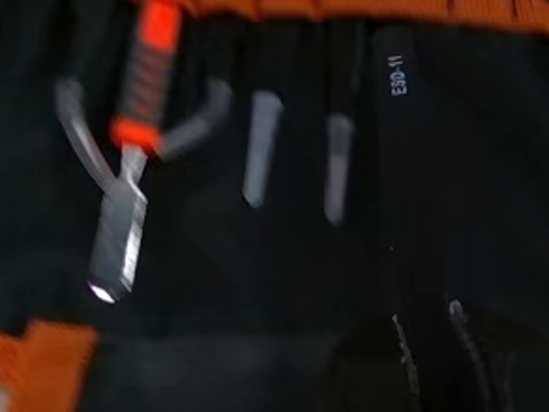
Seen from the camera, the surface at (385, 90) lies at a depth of 16 centimetres.
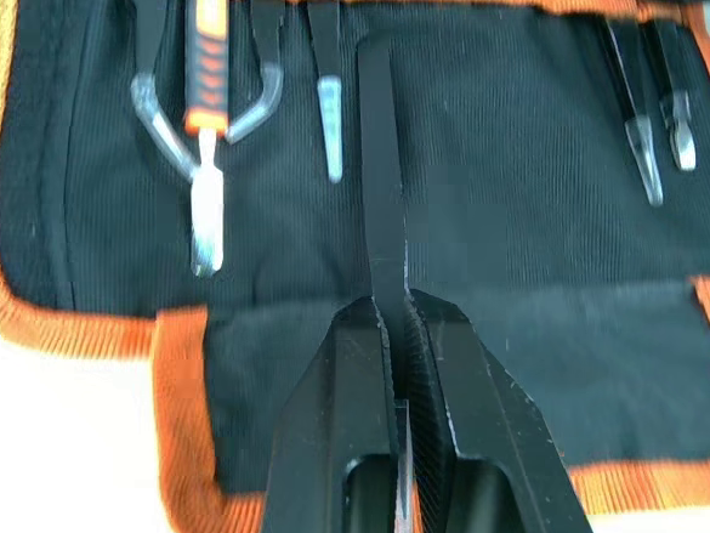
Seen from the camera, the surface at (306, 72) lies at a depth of 12 centimetres.
